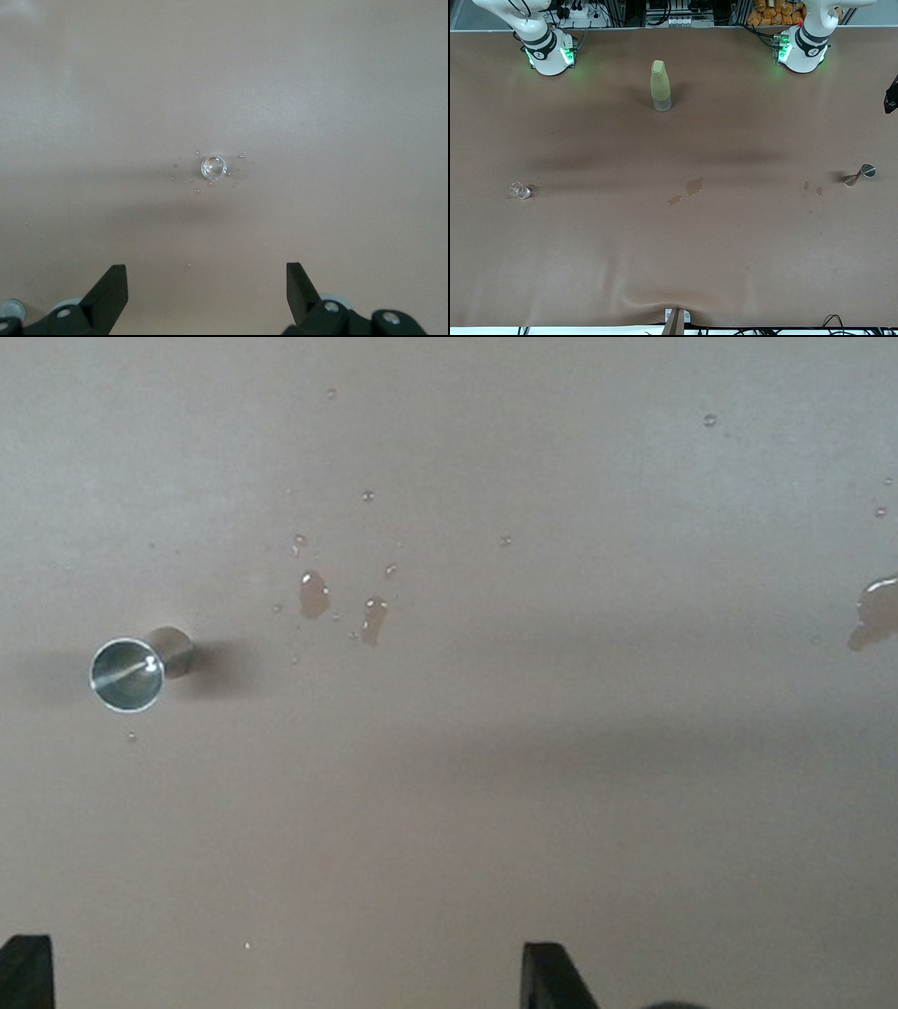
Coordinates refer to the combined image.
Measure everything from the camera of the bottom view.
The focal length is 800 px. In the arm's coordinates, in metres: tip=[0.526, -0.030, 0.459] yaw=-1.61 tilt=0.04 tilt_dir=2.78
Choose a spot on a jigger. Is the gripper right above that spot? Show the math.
Jigger: pixel (133, 667)
Spot straight below the gripper: (334, 683)
Offset right in the image ≈ -0.131 m
Offset up in the image ≈ 0.026 m
Image right, in the arm's axes = (cos(yaw), sin(yaw)) = (cos(-1.61), sin(-1.61)) = (-0.039, -0.999)
Image up, in the arm's axes = (-sin(yaw), cos(yaw)) = (0.999, -0.039)
Move = offset right × image right + offset up × image up = -0.131 × (-0.039, -0.999) + 0.026 × (0.999, -0.039) = (0.031, 0.130) m
New position = tip + move = (0.526, -0.030) + (0.031, 0.130) = (0.557, 0.100) m
Distance to move = √(0.031² + 0.130²) = 0.134 m
Lined up (within 0.02 m)? 0.134 ≥ 0.02, so no
